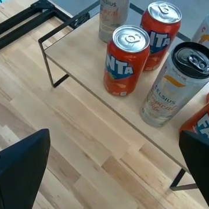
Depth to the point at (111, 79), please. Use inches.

12.9

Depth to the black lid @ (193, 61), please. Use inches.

8.6

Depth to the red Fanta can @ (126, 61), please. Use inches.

10.8

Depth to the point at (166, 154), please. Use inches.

13.0

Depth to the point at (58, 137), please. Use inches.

18.6

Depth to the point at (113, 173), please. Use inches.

17.4

